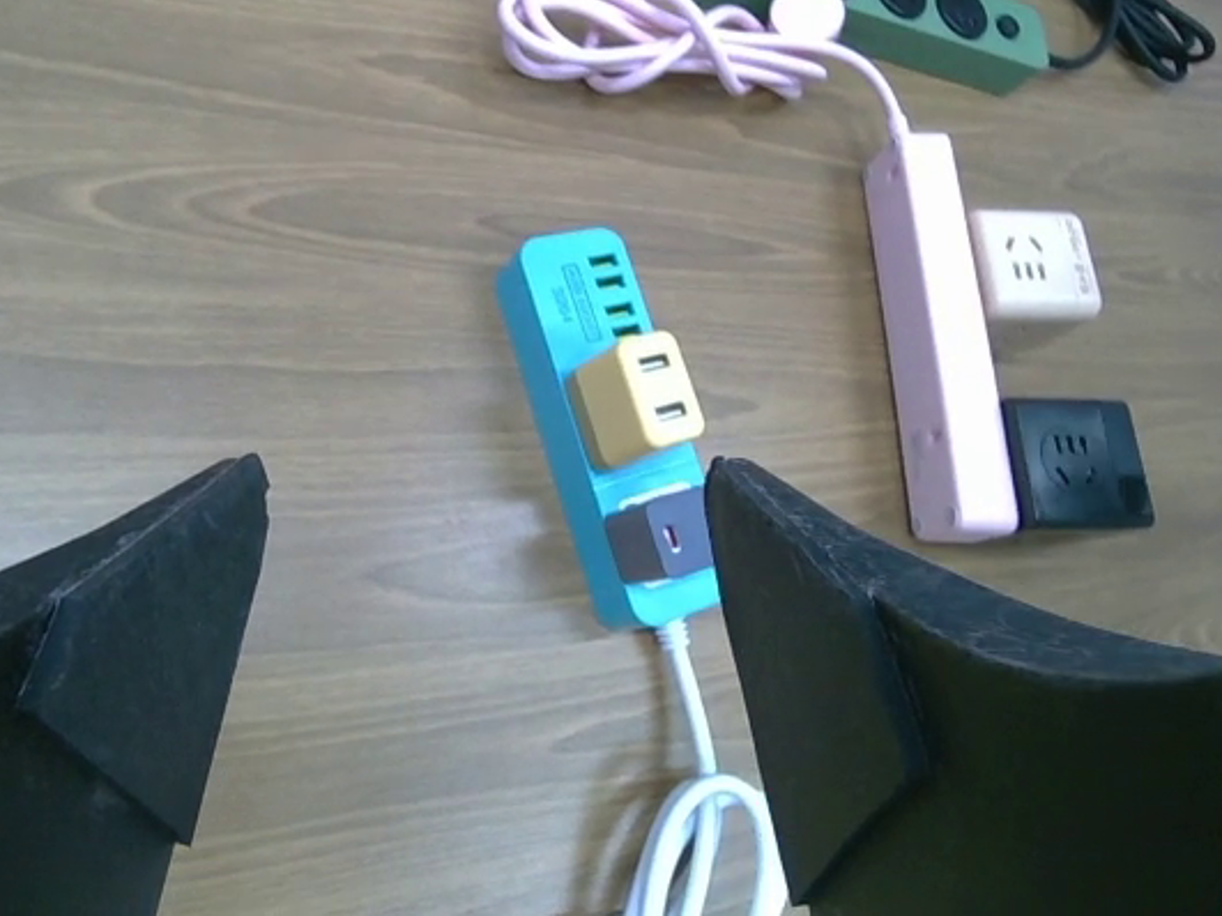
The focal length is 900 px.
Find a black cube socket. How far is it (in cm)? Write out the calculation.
Location: (1071, 445)
Edges: (1078, 401), (1078, 528)
Size in pixels = 528 - 401 = 127 px
Actual size ≈ 5.7 cm
Distance = focal length · actual size / size in pixels = 900 · 5.7 / 127 = 40.4 cm
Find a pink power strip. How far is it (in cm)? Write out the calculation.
Location: (946, 403)
Edges: (902, 137), (968, 541)
Size in pixels = √((968 - 902)² + (541 - 137)²) = 409 px
Actual size ≈ 19.7 cm
Distance = focal length · actual size / size in pixels = 900 · 19.7 / 409 = 43.3 cm
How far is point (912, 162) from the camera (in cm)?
43.7
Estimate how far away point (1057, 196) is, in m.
0.538
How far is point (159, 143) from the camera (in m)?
0.348
